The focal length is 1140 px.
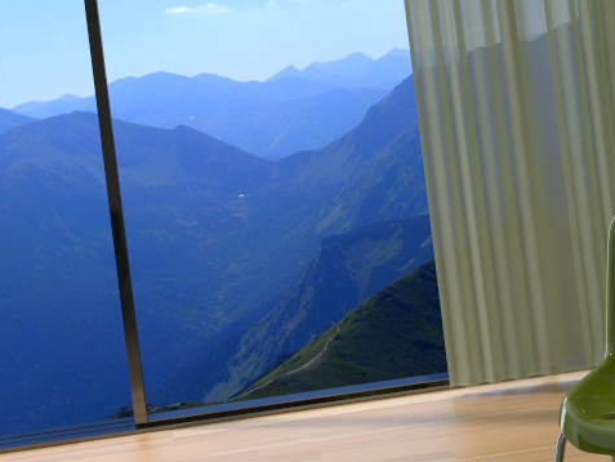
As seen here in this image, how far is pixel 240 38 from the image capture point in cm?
1016

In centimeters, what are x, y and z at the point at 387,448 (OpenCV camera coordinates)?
(24, 65, 350)

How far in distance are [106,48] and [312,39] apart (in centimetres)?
184

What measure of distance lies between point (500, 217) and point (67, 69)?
22.0 feet

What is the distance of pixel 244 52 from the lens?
10.2 meters

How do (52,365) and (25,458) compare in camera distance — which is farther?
(52,365)

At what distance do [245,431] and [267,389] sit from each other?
6.53 m

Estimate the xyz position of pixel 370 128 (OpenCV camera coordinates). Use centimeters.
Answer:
(56, -92, 1018)

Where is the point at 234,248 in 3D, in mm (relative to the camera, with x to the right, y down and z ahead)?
(-662, 153, 10283)

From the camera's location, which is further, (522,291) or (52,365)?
(52,365)

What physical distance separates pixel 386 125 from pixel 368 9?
3.43 feet

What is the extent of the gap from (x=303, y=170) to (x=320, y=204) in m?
0.34

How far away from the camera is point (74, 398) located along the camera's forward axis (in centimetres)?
1012

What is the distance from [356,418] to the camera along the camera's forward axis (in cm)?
391

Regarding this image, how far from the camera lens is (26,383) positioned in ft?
32.8

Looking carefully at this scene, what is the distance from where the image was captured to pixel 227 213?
10.3m

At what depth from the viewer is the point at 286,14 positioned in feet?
33.3

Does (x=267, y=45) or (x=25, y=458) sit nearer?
(x=25, y=458)

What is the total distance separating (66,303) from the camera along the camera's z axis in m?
10.1

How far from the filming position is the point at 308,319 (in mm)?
10361

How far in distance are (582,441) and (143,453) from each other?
2103 millimetres
